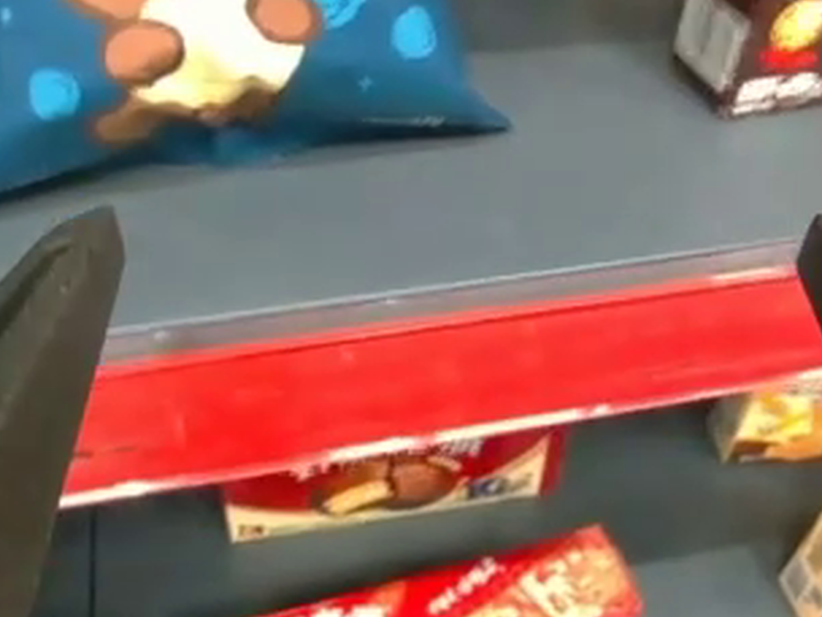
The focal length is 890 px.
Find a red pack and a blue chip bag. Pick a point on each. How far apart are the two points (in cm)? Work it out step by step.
Red pack: at (447, 474), depth ≈ 65.2 cm
Blue chip bag: at (187, 14), depth ≈ 25.5 cm
Difference across the image ≈ 24.1 cm
Depth difference = 65.2 - 25.5 = 39.7 cm
Total distance = sqrt(difference across the image^2 + depth difference^2) = sqrt(24.1^2 + 39.7^2) = 46.4 cm
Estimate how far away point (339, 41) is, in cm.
27.1
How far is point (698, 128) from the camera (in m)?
0.33
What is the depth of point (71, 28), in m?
0.25
